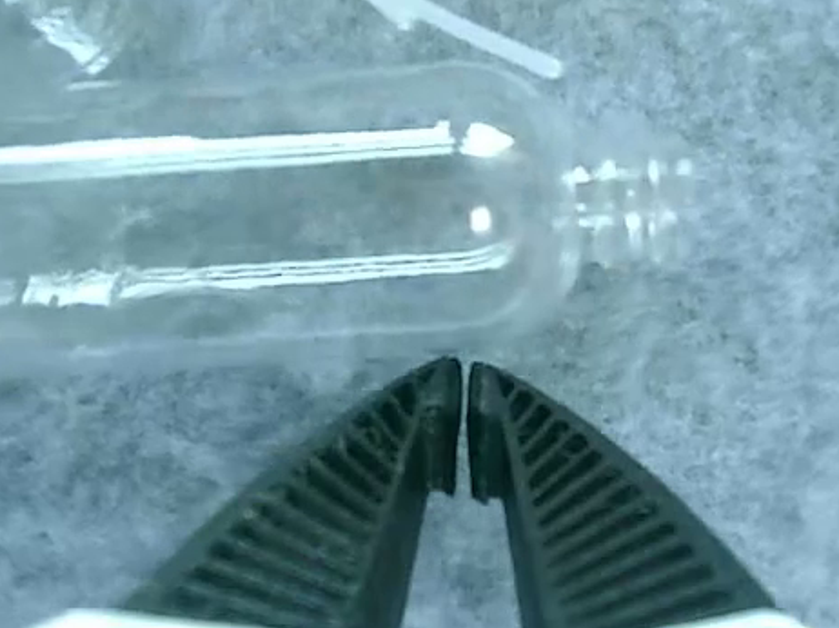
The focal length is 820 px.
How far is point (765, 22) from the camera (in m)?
0.141
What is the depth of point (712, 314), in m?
0.134
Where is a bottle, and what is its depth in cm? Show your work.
Location: (420, 204)
Edges: (300, 73), (306, 338)
Span in the image = sqrt((306 - 300)^2 + (338 - 73)^2) = 265 px
Physical span: about 4.6 cm
Depth = focal length * physical span / span in the image = 820 * 4.6 / 265 = 14.2 cm
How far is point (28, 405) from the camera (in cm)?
13.6
